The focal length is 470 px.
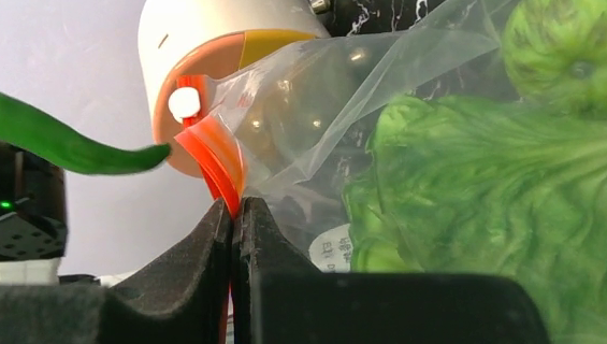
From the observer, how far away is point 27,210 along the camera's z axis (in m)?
0.315

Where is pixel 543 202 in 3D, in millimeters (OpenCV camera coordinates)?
(115, 14, 235)

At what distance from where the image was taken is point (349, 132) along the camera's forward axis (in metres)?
0.228

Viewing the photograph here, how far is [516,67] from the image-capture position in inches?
10.73

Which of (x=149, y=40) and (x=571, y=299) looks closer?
(x=571, y=299)

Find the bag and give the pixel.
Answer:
[451,29]

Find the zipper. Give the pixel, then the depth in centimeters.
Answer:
(219, 159), 16.1 centimeters

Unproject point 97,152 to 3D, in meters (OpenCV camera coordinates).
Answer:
(-0.088, -0.008, 0.192)

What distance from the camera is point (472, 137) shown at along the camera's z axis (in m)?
0.244

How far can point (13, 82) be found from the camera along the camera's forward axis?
2.223 feet

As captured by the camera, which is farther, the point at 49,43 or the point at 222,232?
the point at 49,43

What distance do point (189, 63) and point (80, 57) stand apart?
36.5 cm

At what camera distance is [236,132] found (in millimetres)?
174

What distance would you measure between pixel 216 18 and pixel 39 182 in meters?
0.243

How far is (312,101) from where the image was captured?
0.702ft

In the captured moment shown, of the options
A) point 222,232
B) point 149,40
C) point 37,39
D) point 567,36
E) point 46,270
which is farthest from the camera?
point 37,39

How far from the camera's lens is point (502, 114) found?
9.96 inches

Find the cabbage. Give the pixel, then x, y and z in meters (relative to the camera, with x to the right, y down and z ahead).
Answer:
[536, 191], at (0.113, 0.009, 0.237)

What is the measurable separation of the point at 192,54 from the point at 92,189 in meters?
0.421

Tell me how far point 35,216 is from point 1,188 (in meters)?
0.031
